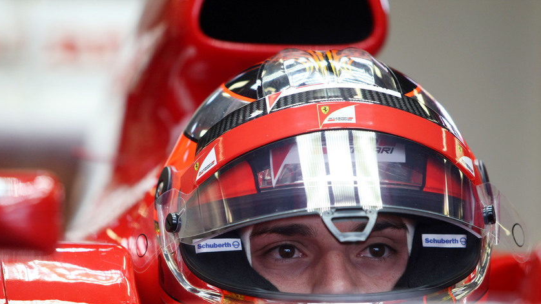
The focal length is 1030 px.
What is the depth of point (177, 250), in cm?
80.4
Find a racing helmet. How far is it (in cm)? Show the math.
Location: (325, 190)
Opposite edges: (160, 182), (503, 200)
Size in pixels = sqrt((503 - 160)^2 + (200 - 182)^2) = 343 px
Physical size: about 26.5 cm
Distance = focal length * physical size / size in pixels = 1030 * 26.5 / 343 = 79.6 cm
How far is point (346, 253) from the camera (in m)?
0.786
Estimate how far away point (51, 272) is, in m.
0.808
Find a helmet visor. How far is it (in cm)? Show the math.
Location: (329, 184)
Opposite edges: (164, 197), (466, 176)
Size in pixels = sqrt((466 - 164)^2 + (197 - 176)^2) = 303 px
Physical size: about 22.6 cm
Distance = focal length * physical size / size in pixels = 1030 * 22.6 / 303 = 76.8 cm
